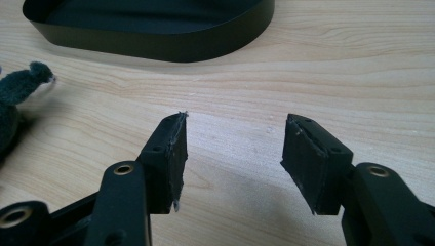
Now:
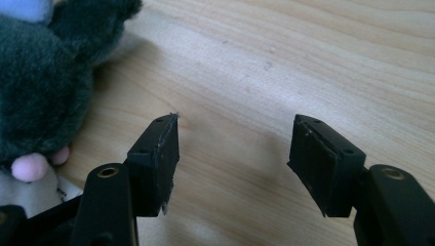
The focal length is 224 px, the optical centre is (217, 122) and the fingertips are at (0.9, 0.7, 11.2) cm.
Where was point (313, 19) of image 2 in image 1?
[300, 91]
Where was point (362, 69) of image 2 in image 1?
[353, 119]
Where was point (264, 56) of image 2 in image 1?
[265, 123]
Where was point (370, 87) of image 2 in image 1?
[366, 133]
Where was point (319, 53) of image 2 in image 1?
[311, 113]
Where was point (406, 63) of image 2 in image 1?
[393, 108]
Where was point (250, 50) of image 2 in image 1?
[253, 120]
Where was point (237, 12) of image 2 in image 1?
[239, 96]
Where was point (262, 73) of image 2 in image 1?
[265, 136]
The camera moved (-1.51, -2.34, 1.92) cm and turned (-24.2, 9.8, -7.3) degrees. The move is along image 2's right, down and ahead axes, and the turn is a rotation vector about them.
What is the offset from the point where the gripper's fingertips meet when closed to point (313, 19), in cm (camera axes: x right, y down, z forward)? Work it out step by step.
Same point in image 1: (300, 91)
Lens distortion: small
Without the rotation = (300, 91) rotated by (24.2, -9.8, 7.3) degrees = (277, -3)
Shift in x = 277 − 313 = -36 px
Pixels from centre = 277 − 217 = 60 px
Depth = (focal length × move right − pixels from centre × move ahead) ÷ shift = (224 × (-1.51) − 60 × 1.92) ÷ (-36) = (-338.24 − 115.2) ÷ (-36) = -453.44 ÷ (-36) = 12.6 cm
Right of the camera = (x − centre x) × depth ÷ focal length = (313 − 217) × 12.6 ÷ 224 = 5.4 cm
Down from the camera = (y − centre y) × depth ÷ focal length = (19 − 122) × 12.6 ÷ 224 = -5.8 cm
Offset = (right, down, depth) − fingertips = (5.4, -5.8, 12.6) − (0.9, 0.7, 11.2) = (4.5, -6.5, 1.4) cm
If I closed now, would that point be between the fingertips? no
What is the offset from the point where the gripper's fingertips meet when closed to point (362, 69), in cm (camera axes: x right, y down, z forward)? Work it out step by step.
Same point in image 1: (353, 119)
Lens distortion: small
Without the rotation = (353, 119) rotated by (24.2, -9.8, 7.3) degrees = (319, 38)
Shift in x = 319 − 362 = -43 px
Pixels from centre = 319 − 217 = 102 px
Depth = (focal length × move right − pixels from centre × move ahead) ÷ shift = (224 × (-1.51) − 102 × 1.92) ÷ (-43) = (-338.24 − 195.84) ÷ (-43) = -534.08 ÷ (-43) = 12.4 cm
Right of the camera ≈ 8.2 cm
Down from the camera ≈ -3.0 cm
Offset = (right, down, depth) − fingertips = (8.2, -3.0, 12.4) − (0.9, 0.7, 11.2) = (7.3, -3.7, 1.2) cm
If I closed now, would that point be between the fingertips? no
